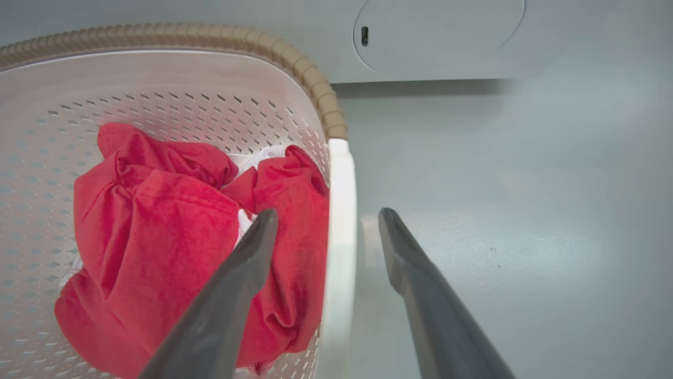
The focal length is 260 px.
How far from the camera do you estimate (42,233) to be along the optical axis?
7.97 inches

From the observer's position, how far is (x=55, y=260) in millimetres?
203

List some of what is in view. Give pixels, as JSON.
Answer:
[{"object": "round cover", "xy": [439, 37]}]

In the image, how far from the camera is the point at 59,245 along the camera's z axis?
8.16 inches

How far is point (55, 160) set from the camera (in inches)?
7.84

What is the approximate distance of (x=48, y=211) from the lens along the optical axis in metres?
0.205

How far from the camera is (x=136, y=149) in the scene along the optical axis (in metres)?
0.179
